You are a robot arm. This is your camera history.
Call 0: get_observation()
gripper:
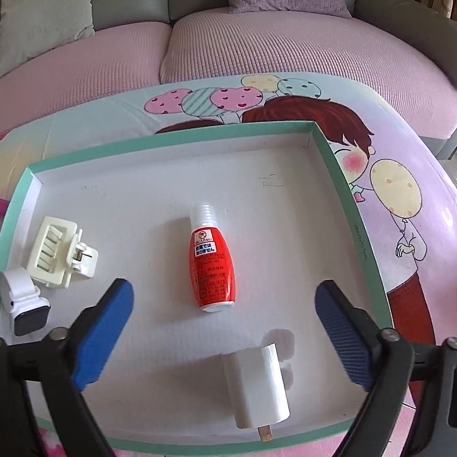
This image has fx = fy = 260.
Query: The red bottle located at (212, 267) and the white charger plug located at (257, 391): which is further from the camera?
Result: red bottle
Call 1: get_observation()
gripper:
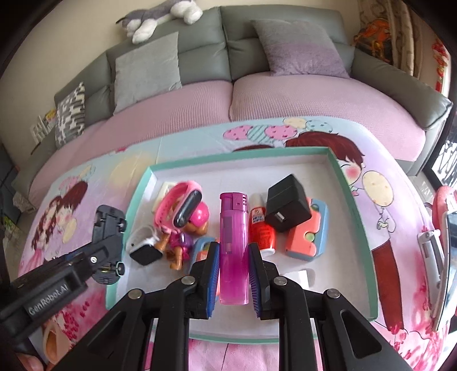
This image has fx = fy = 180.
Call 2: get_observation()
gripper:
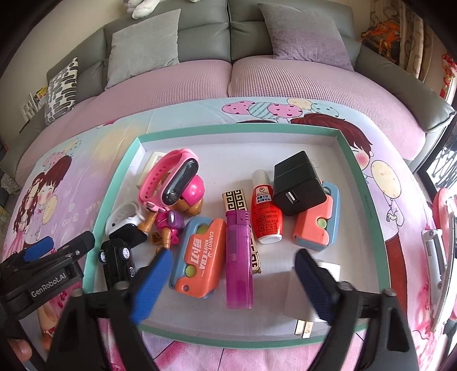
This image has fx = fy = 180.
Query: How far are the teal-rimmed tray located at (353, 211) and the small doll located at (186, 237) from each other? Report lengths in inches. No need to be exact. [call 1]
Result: 8
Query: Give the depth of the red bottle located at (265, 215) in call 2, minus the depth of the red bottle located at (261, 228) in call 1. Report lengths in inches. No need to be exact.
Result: -1
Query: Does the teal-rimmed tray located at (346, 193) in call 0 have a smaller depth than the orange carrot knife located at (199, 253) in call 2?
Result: no
